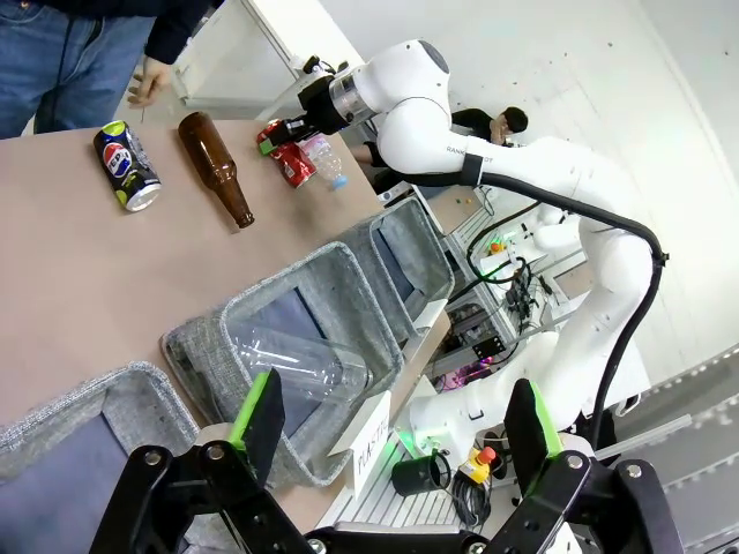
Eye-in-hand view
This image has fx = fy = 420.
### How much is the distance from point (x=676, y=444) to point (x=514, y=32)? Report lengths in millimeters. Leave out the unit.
3449

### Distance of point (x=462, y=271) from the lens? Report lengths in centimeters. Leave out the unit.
203

